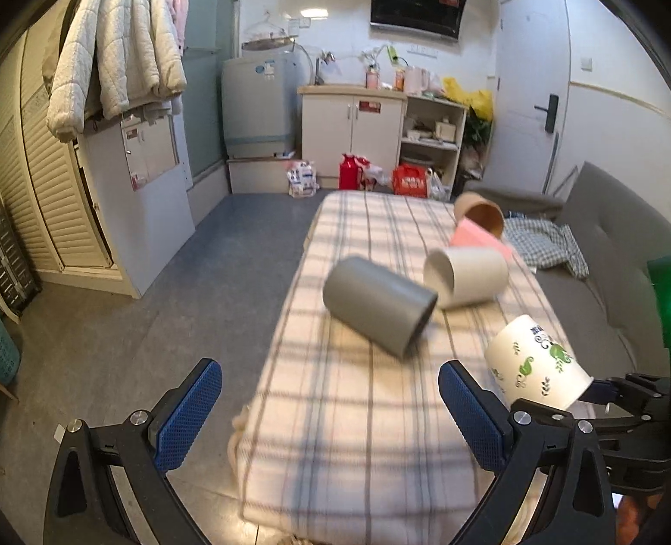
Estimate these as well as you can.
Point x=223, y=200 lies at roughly 1.8 metres from the camera.
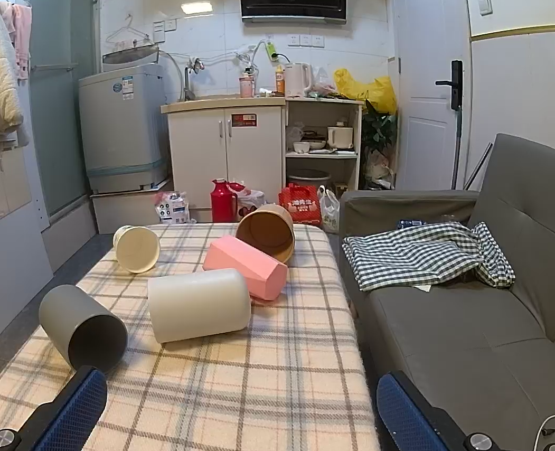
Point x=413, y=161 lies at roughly 1.9 metres from the camera.
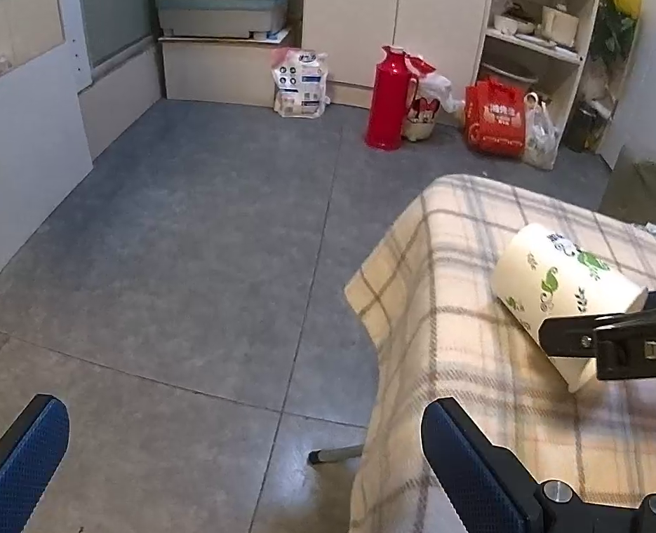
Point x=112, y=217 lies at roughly 1.1 metres from the camera.
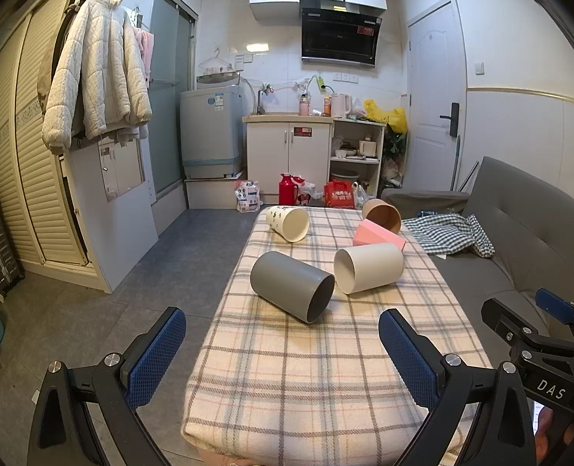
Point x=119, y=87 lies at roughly 0.7 metres from the camera.
